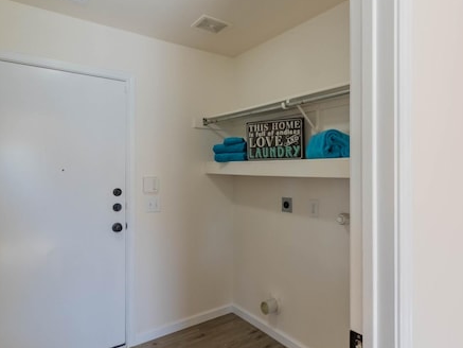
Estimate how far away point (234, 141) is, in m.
2.531
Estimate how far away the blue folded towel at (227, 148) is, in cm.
256.8
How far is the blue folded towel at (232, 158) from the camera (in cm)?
257.0
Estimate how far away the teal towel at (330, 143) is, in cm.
187.3
